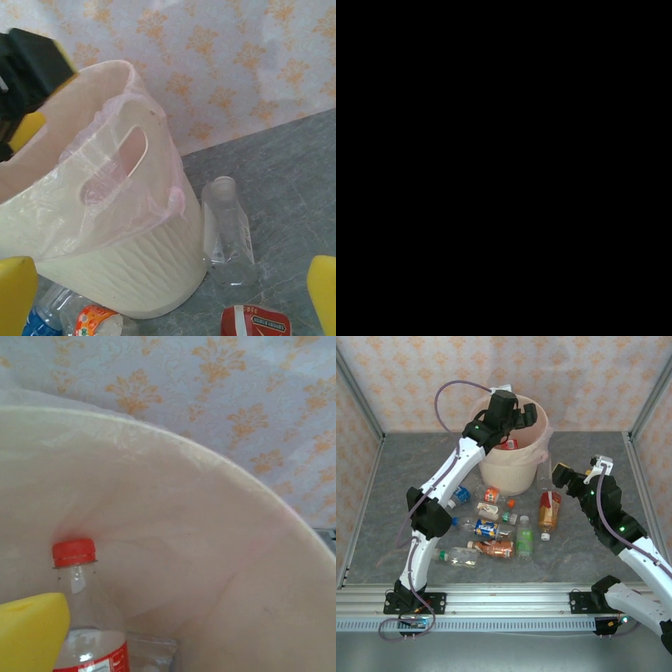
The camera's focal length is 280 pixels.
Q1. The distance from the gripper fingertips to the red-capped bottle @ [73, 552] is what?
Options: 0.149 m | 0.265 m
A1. 0.149 m

